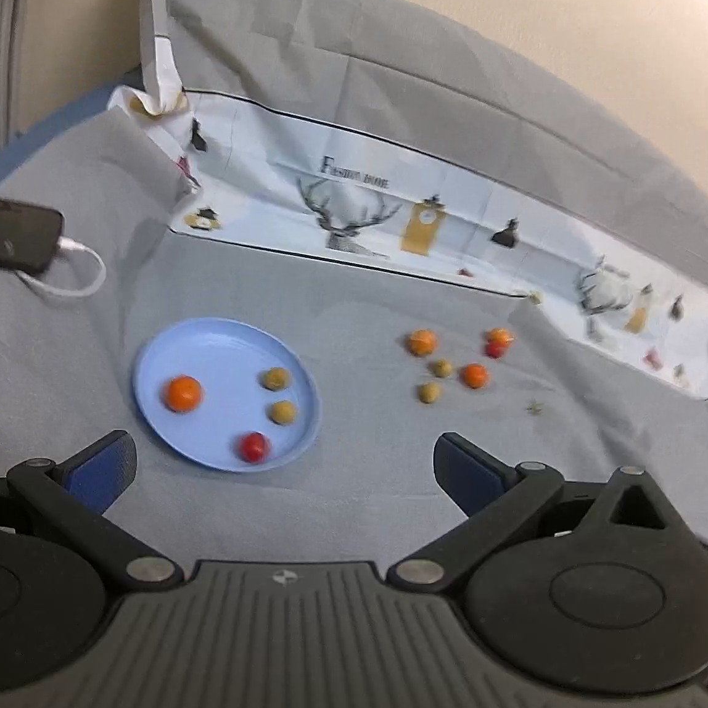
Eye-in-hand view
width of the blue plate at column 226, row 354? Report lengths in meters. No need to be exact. approx. 0.20m
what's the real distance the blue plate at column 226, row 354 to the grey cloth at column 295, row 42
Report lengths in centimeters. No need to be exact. approx. 51cm
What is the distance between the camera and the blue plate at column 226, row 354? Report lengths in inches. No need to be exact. approx. 21in
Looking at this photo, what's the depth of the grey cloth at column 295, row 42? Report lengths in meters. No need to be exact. approx. 0.64m
